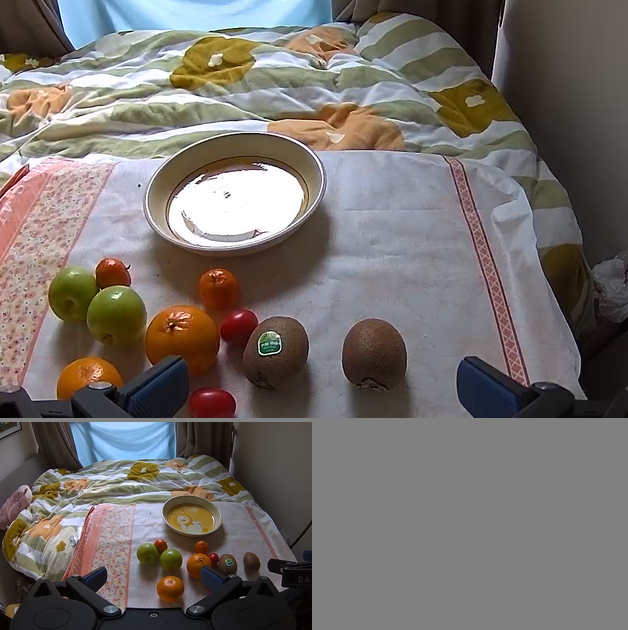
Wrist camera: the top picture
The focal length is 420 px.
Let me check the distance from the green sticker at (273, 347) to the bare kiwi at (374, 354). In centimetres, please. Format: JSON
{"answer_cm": 7.5}
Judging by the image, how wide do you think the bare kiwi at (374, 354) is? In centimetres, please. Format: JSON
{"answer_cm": 5.0}
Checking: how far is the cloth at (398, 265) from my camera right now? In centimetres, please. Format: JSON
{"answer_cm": 41.0}
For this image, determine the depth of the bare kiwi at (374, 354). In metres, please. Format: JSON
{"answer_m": 0.304}
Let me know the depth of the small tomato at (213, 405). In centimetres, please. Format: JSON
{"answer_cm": 29.5}
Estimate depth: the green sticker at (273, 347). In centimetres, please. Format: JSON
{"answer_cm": 31.0}
